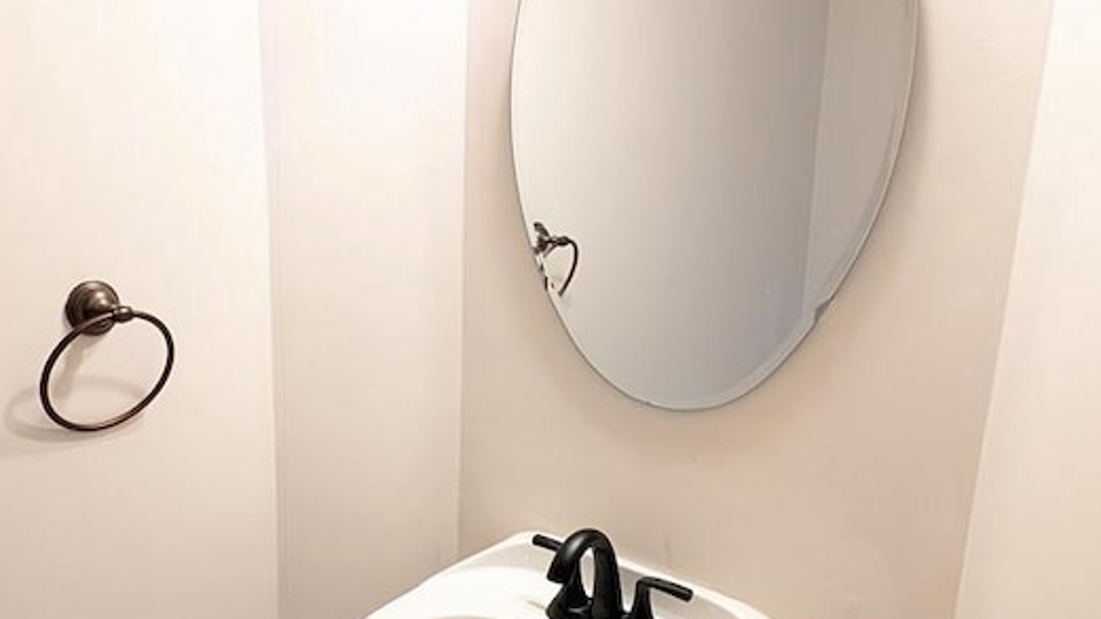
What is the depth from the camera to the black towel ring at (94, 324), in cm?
121.9
